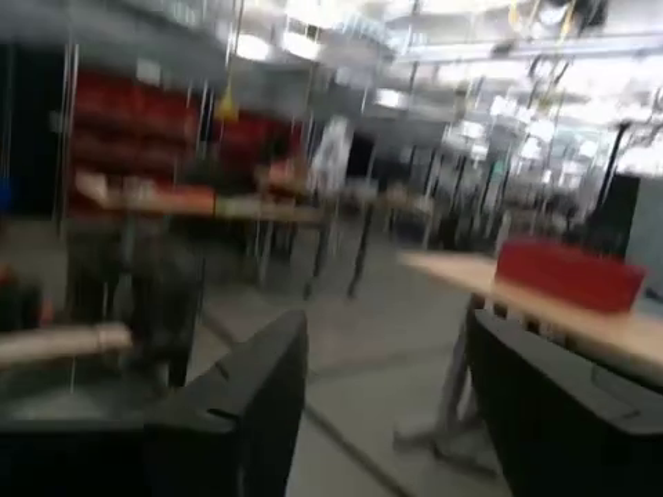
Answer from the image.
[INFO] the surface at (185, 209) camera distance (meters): 3.58
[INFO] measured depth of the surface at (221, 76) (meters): 4.86
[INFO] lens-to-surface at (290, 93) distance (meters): 5.16
